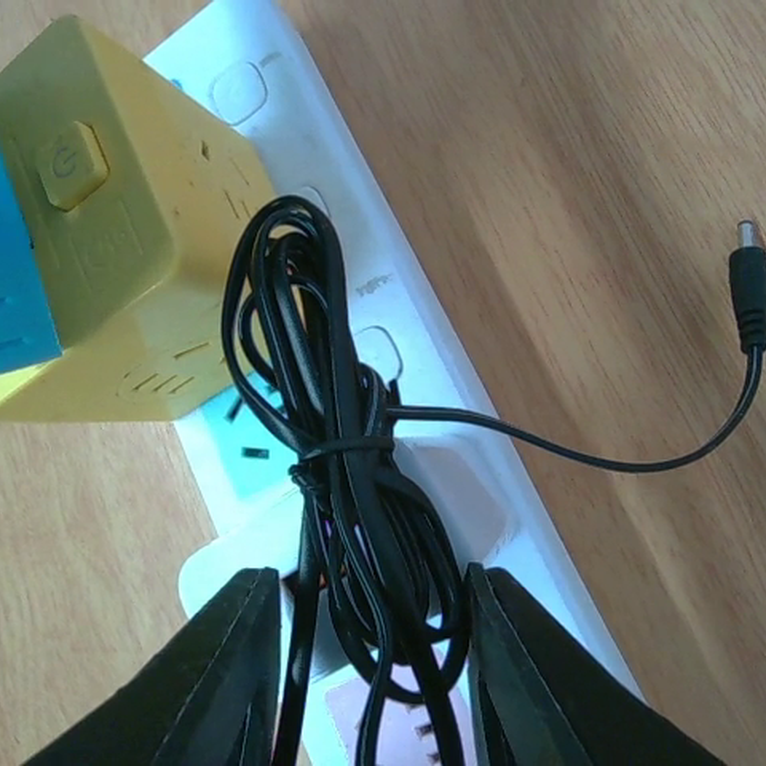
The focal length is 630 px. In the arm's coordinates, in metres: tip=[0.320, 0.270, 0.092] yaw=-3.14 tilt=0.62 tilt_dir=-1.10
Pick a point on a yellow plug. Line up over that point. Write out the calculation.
Yellow plug: pixel (141, 190)
Where the gripper would land: (372, 600)
Gap right in the picture: about -0.039 m
Gap up in the picture: about 0.066 m
Picture right, in the arm's axes = (cos(yaw), sin(yaw)) = (cos(-3.14), sin(-3.14)) = (-1.000, -0.002)
Picture up, in the arm's axes = (-sin(yaw), cos(yaw)) = (0.002, -1.000)
Move = gap right * picture right + gap up * picture up = -0.039 * (-1.000, -0.002) + 0.066 * (0.002, -1.000) = (0.039, -0.066) m
Target = tip + move = (0.320, 0.270) + (0.039, -0.066) = (0.359, 0.204) m
Distance to move = sqrt(0.039^2 + (-0.066)^2) = 0.077 m
Lined up before the move (within 0.02 m)? 0.077 >= 0.02, so no
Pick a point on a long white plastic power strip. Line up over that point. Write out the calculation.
Long white plastic power strip: pixel (240, 59)
Where the gripper would land: (372, 600)
Gap right in the picture: about -0.055 m
Gap up in the picture: about 0.127 m
Picture right, in the arm's axes = (cos(yaw), sin(yaw)) = (cos(-3.14), sin(-3.14)) = (-1.000, -0.002)
Picture up, in the arm's axes = (-sin(yaw), cos(yaw)) = (0.002, -1.000)
Move = gap right * picture right + gap up * picture up = -0.055 * (-1.000, -0.002) + 0.127 * (0.002, -1.000) = (0.055, -0.127) m
Target = tip + move = (0.320, 0.270) + (0.055, -0.127) = (0.375, 0.143) m
Distance to move = sqrt(0.055^2 + (-0.127)^2) = 0.138 m
Lined up before the move (within 0.02 m)? 0.138 >= 0.02, so no
